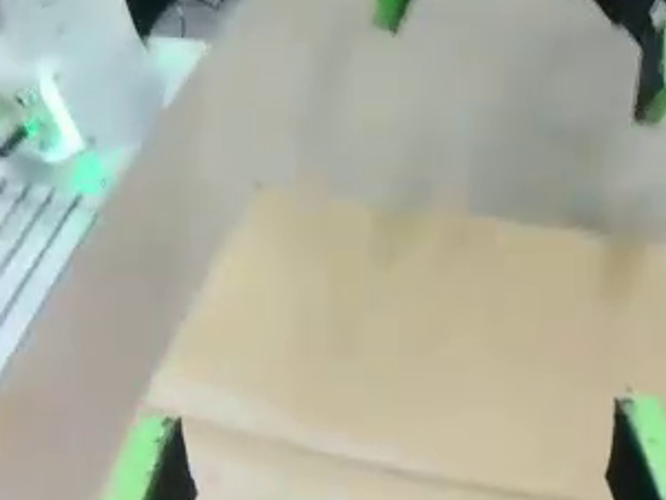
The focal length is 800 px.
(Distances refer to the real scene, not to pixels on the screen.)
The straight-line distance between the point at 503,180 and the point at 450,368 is 0.230 m.
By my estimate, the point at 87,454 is 0.390 m from the camera.
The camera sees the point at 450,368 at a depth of 0.288 m.
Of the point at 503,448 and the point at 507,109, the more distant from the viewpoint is the point at 507,109.
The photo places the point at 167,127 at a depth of 0.553 m.
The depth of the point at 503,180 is 0.491 m.
